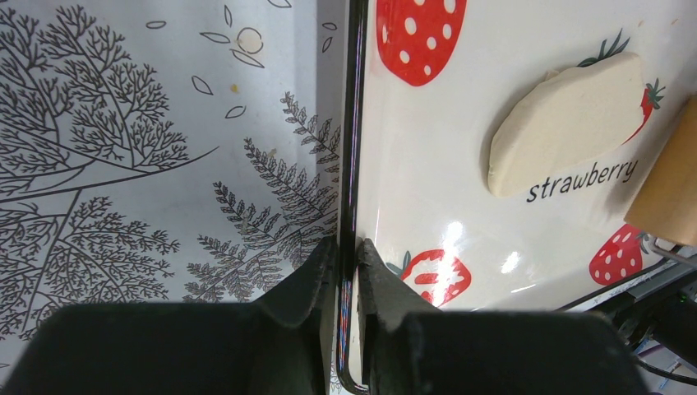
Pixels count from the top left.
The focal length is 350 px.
Prompt: How far apart sideways are the gripper tips and the dumpling wrapper at (x=568, y=123), and in what direction? In cm, please. Use a full sentence.
Response: The lateral shift required before the jaws line up with the dumpling wrapper at (x=568, y=123) is 11.3 centimeters to the right.

Prompt: how far ahead along the gripper direction is the dumpling wrapper at (x=568, y=123)
In cm, please. Use a full sentence.
Response: The forward distance from the fingertips along the tool axis to the dumpling wrapper at (x=568, y=123) is 6.4 centimeters.

